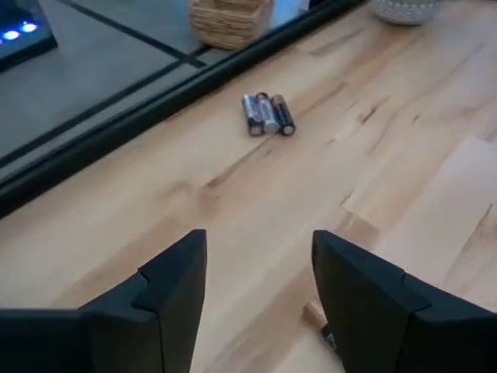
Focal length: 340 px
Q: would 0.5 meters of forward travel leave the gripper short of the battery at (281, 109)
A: No
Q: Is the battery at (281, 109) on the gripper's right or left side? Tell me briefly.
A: The lateral correction needed for the battery at (281, 109) is to the right.
